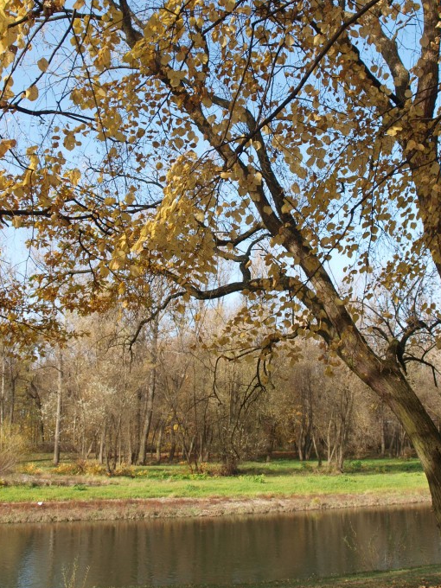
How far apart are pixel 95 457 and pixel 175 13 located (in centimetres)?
3470

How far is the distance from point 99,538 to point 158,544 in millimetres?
1968

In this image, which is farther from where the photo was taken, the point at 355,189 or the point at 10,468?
the point at 10,468

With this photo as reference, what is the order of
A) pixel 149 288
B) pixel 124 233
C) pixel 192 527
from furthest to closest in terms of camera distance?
pixel 192 527 > pixel 149 288 > pixel 124 233

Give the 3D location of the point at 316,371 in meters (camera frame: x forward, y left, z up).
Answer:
(36.67, -5.48, -4.39)

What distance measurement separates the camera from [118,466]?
32.0 metres

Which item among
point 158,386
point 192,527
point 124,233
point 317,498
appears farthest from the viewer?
point 158,386

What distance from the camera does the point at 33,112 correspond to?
5532 mm

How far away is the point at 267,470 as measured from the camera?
3383 cm

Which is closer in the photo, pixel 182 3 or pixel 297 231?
pixel 182 3

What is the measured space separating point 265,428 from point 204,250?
34642 millimetres

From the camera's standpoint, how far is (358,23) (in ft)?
18.6

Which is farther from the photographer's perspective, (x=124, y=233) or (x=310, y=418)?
(x=310, y=418)

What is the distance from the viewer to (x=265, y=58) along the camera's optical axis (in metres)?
5.31

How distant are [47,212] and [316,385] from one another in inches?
1254

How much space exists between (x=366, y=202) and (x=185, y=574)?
11545mm

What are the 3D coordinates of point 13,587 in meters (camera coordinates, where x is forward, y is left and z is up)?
(13.58, 4.32, -6.09)

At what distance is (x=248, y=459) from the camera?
38.0 metres

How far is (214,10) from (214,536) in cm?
1705

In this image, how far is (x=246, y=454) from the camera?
37.2 meters

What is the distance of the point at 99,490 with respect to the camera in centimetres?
2558

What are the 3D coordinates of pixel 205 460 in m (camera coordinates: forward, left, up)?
(34.01, 0.81, -8.73)

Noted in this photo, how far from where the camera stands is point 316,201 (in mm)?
5636
